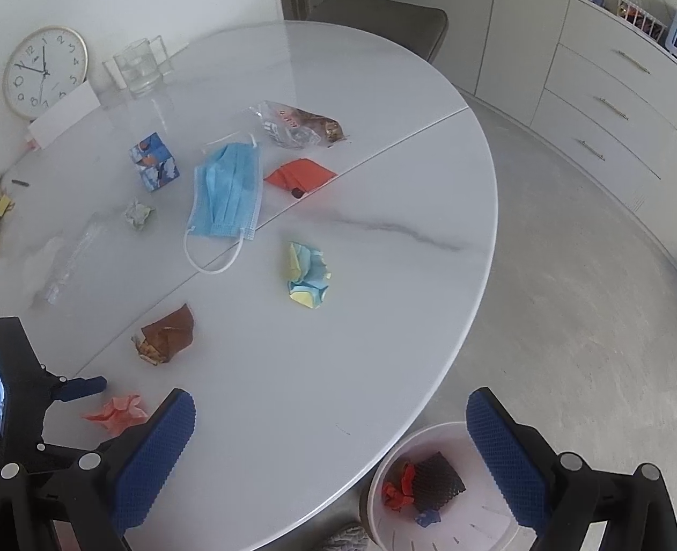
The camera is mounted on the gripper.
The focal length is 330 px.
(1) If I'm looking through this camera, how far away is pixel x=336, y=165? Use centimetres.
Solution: About 38.2 centimetres
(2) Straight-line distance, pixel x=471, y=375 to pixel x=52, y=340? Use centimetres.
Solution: About 106.1 centimetres
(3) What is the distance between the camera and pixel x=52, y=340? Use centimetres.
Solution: About 28.2 centimetres
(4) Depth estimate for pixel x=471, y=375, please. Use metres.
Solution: About 0.967 metres
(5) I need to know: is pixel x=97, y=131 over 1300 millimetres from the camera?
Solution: No
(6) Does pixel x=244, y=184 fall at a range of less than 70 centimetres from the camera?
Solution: Yes
